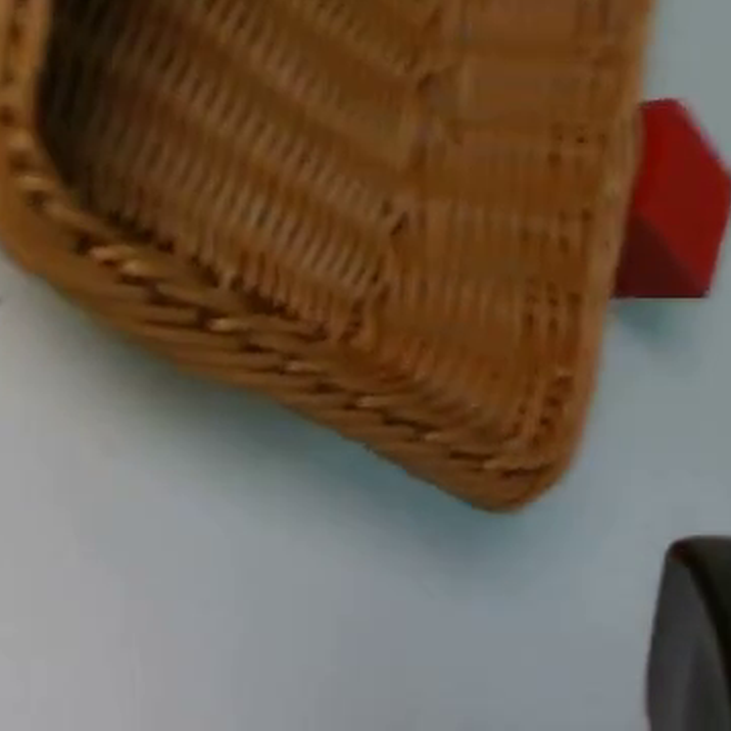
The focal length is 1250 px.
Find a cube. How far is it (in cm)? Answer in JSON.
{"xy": [678, 203], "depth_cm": 41.6}
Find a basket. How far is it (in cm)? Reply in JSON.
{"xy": [337, 99], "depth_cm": 36.4}
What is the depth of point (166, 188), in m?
0.315
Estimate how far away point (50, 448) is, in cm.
29.9
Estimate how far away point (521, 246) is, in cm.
35.9
